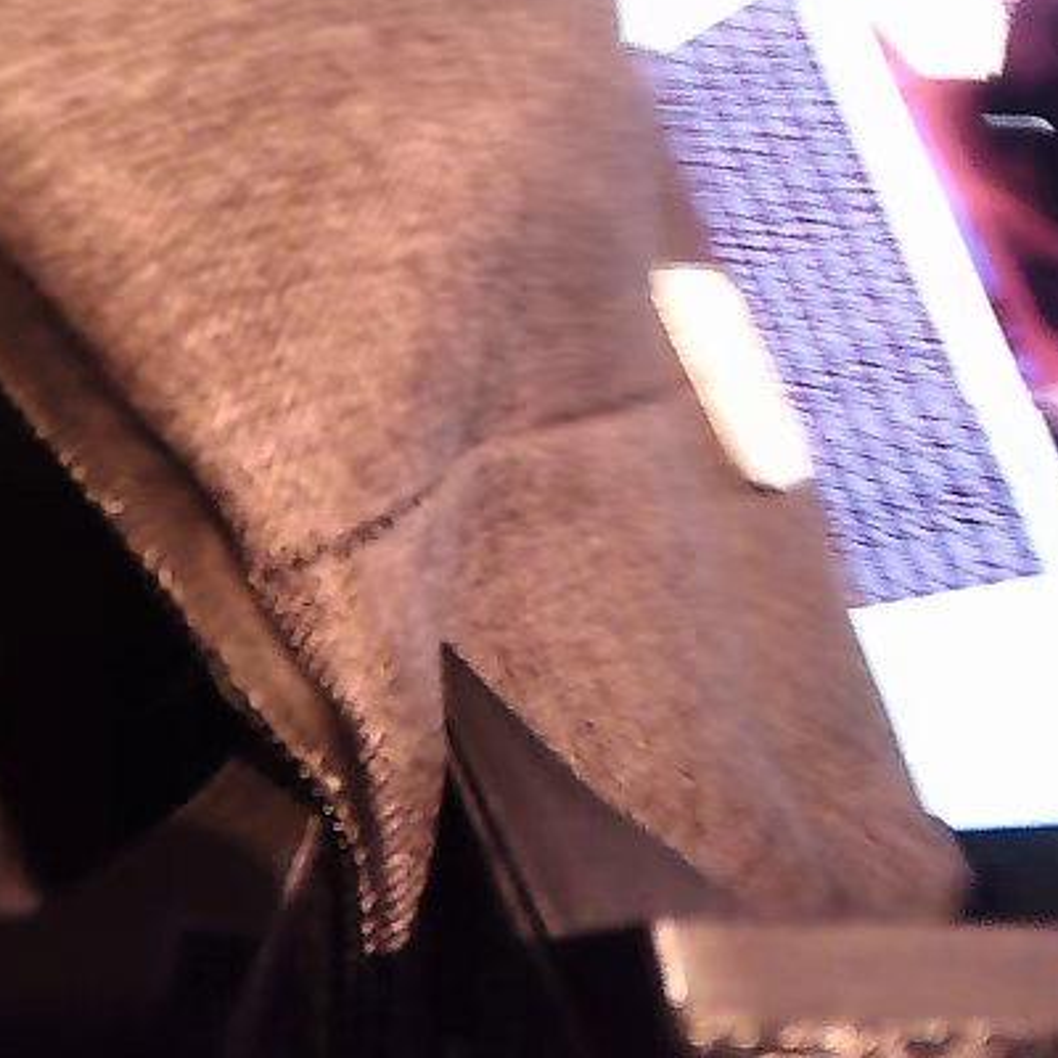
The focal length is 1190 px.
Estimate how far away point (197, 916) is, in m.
0.076
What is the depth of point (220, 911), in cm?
7.8
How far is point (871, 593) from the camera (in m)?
0.547
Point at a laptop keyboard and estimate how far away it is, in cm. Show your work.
Pixel: (924, 517)
Edges: (717, 24), (952, 588)
Apparent size = sqrt((952 - 717)^2 + (588 - 24)^2) = 611 px
Real size ≈ 26.5 cm
Depth = focal length * real size / apparent size = 1190 * 26.5 / 611 = 51.6 cm
